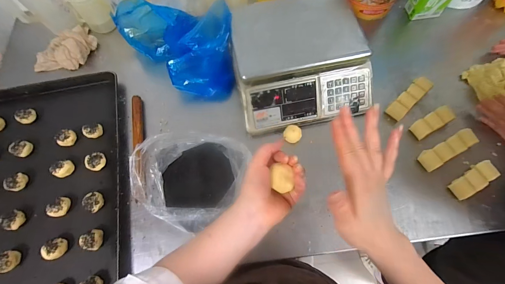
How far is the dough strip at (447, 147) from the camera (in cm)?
62.1
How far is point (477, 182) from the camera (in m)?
0.57
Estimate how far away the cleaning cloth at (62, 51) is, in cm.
75.9
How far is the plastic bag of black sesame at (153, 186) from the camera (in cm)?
58.1
